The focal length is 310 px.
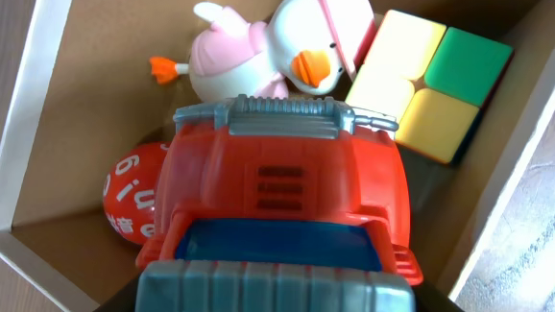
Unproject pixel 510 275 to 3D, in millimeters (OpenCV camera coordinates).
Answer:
(120, 61, 160)

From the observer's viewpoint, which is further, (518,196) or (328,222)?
(518,196)

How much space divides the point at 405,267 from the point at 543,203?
0.14 meters

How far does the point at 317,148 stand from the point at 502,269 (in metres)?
0.15

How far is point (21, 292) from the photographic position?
0.29 m

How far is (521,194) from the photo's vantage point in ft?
0.52

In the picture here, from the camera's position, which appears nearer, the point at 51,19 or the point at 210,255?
the point at 210,255

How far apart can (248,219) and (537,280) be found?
6.69 inches

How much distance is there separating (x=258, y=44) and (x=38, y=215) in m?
0.16

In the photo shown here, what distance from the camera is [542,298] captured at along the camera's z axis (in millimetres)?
155

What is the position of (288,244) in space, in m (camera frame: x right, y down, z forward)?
(0.002, 0.018, 0.064)

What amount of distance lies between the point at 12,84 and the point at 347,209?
1.205 ft

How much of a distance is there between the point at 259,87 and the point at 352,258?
0.13m

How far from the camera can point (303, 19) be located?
0.504 ft

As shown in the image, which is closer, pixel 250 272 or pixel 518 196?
pixel 250 272

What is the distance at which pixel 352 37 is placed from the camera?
0.509ft

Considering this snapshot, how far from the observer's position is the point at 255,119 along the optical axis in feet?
0.23

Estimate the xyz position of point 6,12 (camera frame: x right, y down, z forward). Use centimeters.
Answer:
(-26.5, -14.0, 29.9)

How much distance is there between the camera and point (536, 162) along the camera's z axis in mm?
156

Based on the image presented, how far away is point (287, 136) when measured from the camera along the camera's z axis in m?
0.07

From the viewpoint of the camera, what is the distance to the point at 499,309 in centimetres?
16.1
